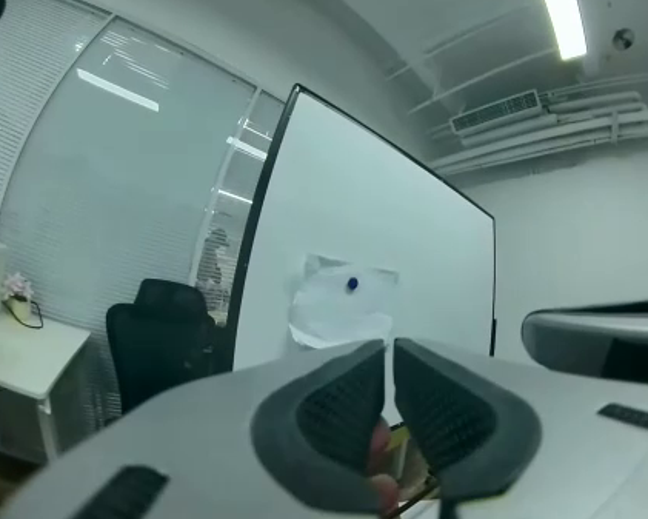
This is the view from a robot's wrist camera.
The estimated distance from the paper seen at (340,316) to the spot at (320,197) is 0.274 meters.
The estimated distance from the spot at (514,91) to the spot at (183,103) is 2.625 meters.
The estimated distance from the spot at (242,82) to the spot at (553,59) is 2.394 meters.
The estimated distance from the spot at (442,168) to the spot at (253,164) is 1.927 meters.
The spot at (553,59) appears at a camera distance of 0.842 meters.
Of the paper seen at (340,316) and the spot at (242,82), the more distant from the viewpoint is the spot at (242,82).
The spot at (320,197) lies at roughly 0.520 meters from the camera.
